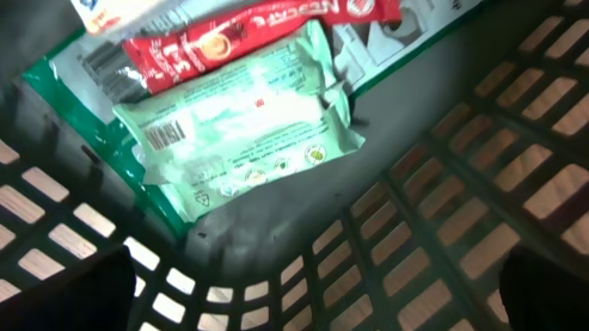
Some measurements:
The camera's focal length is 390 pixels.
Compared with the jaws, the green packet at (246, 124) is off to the left.
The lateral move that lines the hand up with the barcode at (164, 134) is 86 mm left.
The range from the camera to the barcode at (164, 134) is 223 mm.
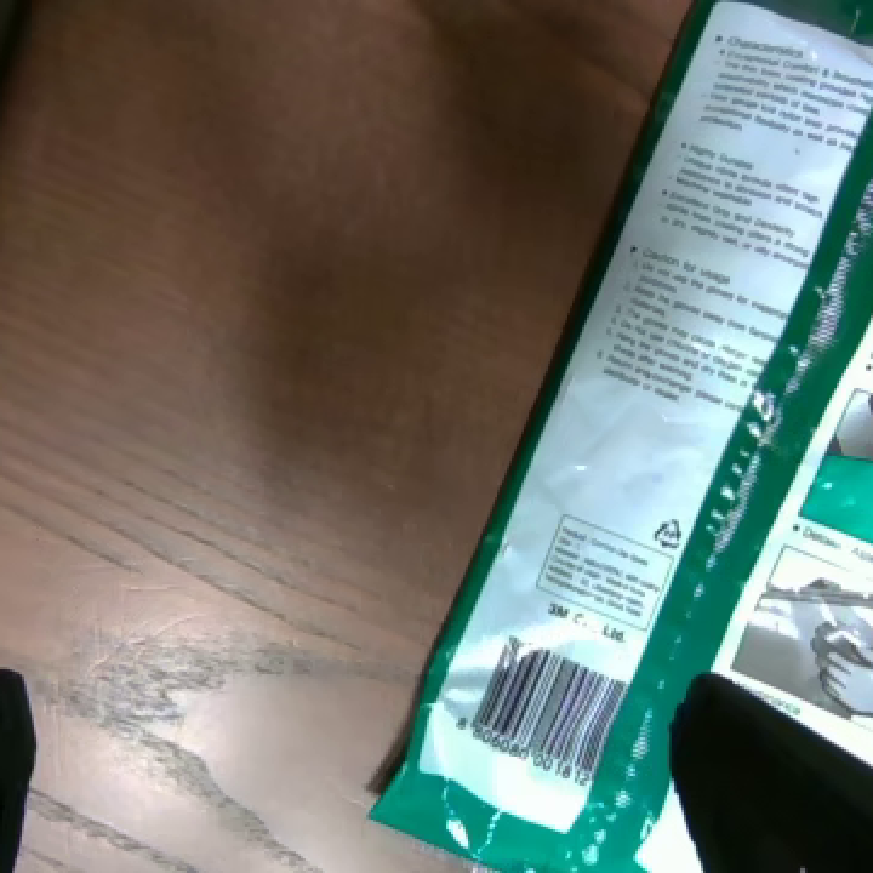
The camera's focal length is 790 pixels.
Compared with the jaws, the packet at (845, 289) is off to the right.
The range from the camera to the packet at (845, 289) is 214 mm.
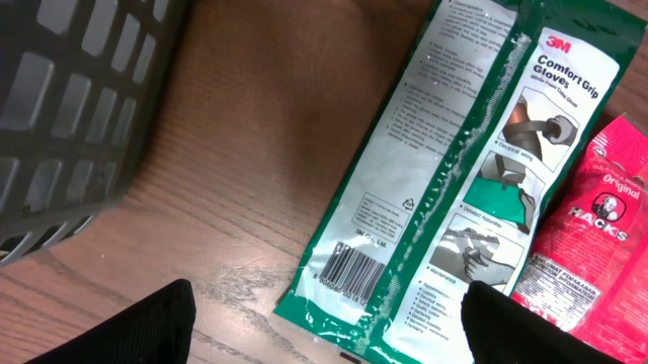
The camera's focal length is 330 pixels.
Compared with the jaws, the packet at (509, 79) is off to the right.
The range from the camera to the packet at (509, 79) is 215 mm.
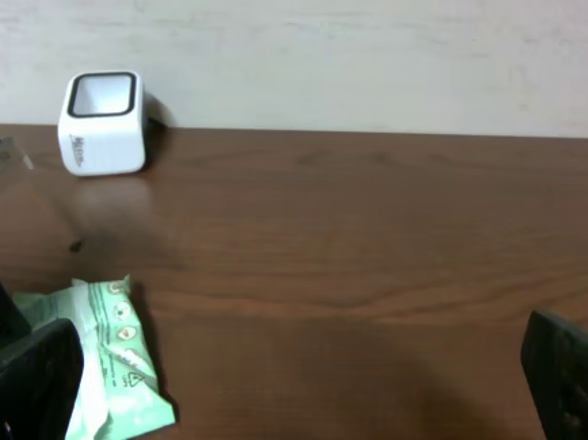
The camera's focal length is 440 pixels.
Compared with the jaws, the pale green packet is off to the left.
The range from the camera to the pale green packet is 238 mm.
